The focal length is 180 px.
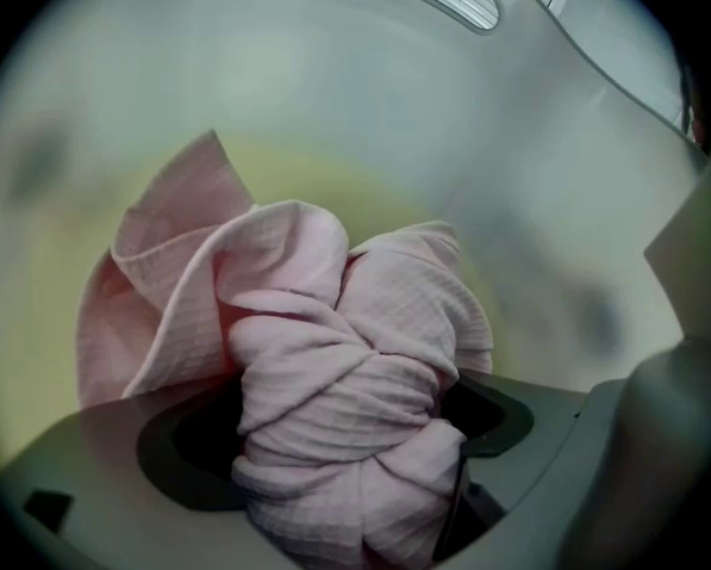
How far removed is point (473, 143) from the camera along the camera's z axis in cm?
35.2

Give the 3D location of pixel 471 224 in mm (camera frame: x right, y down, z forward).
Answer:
(385, -200, 529)

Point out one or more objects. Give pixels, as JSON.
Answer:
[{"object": "bunched pink cloth", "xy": [324, 326]}]

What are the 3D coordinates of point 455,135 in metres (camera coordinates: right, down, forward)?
(0.258, -0.380, 0.349)

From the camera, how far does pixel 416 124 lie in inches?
13.31

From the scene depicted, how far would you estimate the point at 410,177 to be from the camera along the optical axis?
0.437 m

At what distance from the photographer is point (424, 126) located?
34.2 centimetres

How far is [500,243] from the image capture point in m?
0.554

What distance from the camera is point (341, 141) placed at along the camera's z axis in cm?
36.8

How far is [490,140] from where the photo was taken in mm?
332

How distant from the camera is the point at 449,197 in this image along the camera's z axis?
0.478 metres
